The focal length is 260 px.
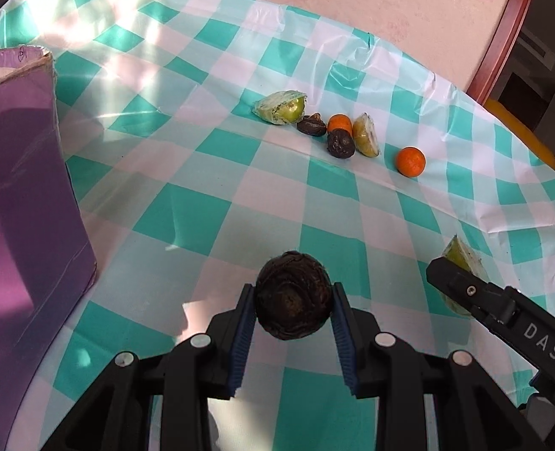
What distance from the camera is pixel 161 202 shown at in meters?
0.181

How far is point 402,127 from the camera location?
14.39 inches

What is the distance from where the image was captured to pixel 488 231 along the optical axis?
31.0cm

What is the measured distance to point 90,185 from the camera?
0.170 meters

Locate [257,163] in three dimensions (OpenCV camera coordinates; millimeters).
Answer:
(-20, -60, 250)

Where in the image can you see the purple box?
(12, 186)

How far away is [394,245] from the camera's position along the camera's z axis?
0.721 feet

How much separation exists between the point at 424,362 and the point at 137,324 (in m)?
0.131

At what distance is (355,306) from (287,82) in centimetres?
33.6

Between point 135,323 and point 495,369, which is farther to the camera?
point 495,369

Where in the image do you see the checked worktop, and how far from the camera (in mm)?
(194, 211), 183 mm

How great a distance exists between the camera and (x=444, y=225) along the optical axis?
0.278 metres

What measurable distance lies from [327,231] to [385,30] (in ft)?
2.537

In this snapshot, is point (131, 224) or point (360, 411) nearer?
point (360, 411)

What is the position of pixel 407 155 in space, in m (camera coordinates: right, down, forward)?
(0.179, -0.098, 0.321)

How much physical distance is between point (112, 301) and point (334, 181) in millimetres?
229

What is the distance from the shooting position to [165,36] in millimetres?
283

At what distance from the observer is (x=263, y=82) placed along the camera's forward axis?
34.4 centimetres

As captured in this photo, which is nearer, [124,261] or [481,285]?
[481,285]
